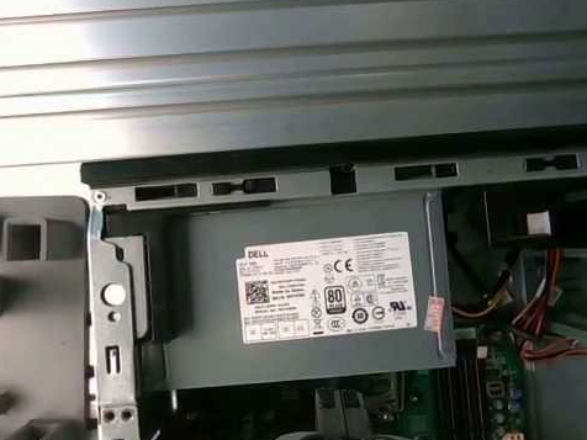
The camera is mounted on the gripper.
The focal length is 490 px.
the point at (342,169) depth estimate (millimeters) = 211
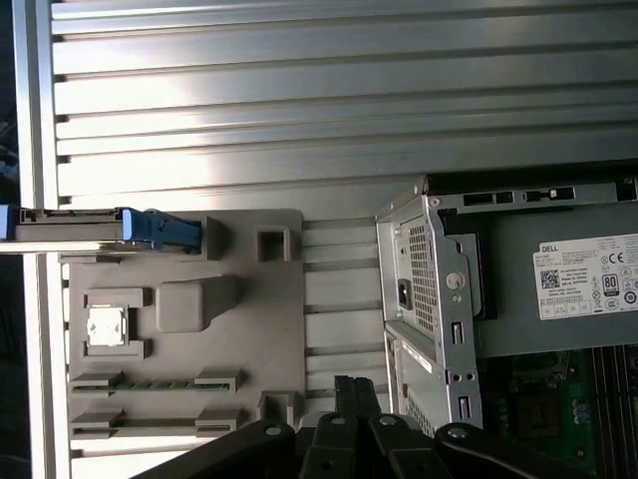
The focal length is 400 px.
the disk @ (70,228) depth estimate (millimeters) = 219
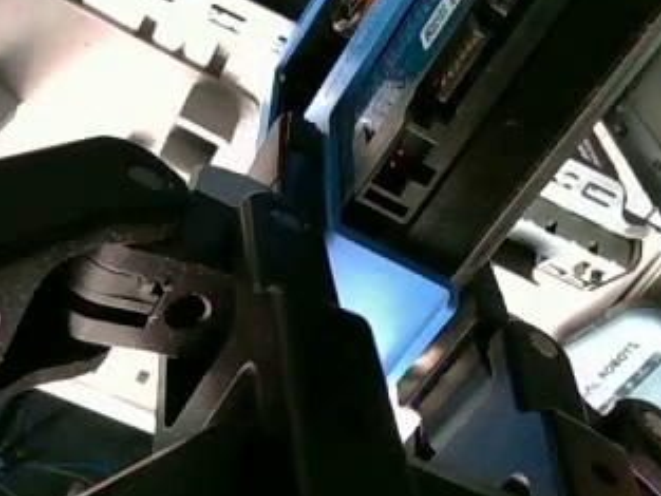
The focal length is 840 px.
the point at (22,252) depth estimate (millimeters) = 87
